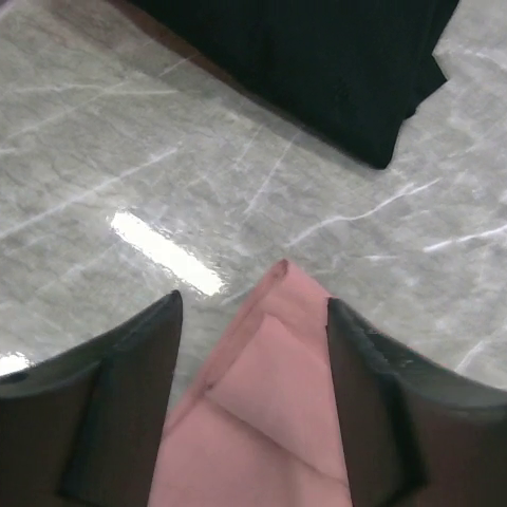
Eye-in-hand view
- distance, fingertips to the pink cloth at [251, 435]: 0.131 meters
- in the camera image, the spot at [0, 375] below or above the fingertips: below
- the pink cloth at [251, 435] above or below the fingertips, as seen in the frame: below
